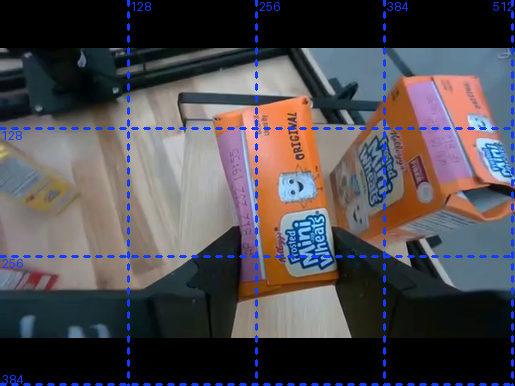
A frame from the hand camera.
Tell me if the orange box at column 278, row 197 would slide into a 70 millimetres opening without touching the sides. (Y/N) Y
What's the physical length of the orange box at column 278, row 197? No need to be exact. 65 millimetres
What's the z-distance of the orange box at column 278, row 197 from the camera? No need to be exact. 88 millimetres
